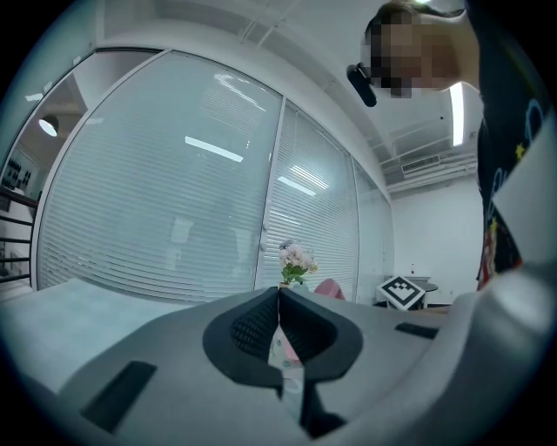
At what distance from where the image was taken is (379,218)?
179.4 centimetres

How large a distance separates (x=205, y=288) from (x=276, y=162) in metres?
0.746

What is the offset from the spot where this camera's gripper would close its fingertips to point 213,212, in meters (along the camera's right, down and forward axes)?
(-0.286, -0.100, 0.417)

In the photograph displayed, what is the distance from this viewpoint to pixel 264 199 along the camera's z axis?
0.673 metres

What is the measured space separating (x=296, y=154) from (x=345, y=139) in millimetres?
1175

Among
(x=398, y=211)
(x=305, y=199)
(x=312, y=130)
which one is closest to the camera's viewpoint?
(x=305, y=199)

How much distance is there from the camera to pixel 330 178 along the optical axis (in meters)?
1.076

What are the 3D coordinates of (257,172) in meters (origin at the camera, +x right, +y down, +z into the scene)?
(-0.114, -0.267, 0.668)

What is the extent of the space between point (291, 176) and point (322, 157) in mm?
495

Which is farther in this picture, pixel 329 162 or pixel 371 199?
pixel 371 199

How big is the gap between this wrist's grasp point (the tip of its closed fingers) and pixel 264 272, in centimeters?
54.5

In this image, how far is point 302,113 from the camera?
1.040 m

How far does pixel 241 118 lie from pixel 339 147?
1209 millimetres

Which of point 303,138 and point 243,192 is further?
point 303,138

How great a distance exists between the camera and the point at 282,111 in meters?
0.851

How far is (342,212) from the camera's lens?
110.8cm

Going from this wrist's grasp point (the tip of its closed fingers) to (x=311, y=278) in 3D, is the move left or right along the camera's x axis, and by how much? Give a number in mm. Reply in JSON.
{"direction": "right", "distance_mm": 200}

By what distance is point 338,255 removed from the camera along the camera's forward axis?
99.0cm

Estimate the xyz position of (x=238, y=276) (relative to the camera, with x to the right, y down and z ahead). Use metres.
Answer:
(-0.181, 0.240, 0.549)

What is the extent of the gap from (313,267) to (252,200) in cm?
41.9

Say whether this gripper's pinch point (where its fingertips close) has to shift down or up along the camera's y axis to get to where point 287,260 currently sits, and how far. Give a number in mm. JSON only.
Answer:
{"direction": "down", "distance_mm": 86}

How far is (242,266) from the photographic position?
1.857 ft

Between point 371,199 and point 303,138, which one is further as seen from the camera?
point 371,199

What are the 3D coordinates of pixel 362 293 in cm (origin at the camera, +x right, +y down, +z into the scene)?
(93.2, 79.1, 121.2)

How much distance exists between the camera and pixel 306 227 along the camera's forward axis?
32.36 inches

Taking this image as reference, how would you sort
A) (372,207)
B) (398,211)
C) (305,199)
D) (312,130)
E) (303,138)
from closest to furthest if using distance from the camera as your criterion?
(305,199) → (303,138) → (312,130) → (372,207) → (398,211)

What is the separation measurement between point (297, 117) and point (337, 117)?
1.048 metres
